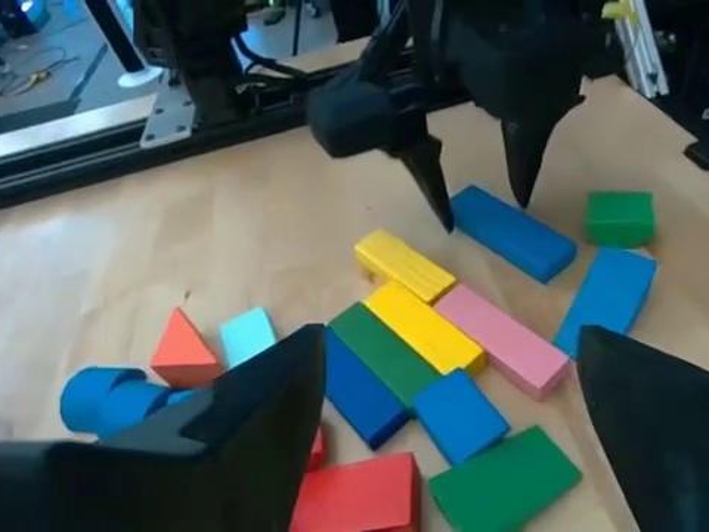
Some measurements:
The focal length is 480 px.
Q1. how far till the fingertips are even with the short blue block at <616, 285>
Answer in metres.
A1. 0.133 metres.

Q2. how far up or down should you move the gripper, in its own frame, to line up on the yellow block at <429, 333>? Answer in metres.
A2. Down 0.061 metres.

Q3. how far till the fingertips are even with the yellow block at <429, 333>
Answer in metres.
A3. 0.130 metres.

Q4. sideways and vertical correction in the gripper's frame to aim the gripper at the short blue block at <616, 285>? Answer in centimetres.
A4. Right 9.7 centimetres and down 3.6 centimetres.

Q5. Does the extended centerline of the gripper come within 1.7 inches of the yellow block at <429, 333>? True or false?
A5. False.

